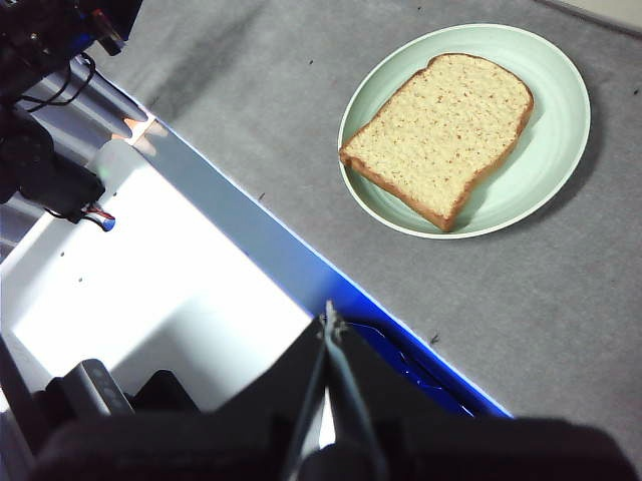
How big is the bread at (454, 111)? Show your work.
Real size ≈ 14.0 cm
Edge pixels: (392, 193), (492, 62)
Size in pixels = √((492 − 392)² + (193 − 62)²) = 165 px
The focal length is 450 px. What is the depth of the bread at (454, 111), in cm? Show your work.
Distance from the camera = focal length × real size ÷ size in pixels = 450 × 14.0 ÷ 165 = 38.2 cm
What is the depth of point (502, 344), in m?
0.328
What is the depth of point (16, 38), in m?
0.360
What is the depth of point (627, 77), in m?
0.355
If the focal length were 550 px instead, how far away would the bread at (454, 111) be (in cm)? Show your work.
Distance from the camera = focal length × real size ÷ size in pixels = 550 × 14.0 ÷ 165 = 46.7 cm
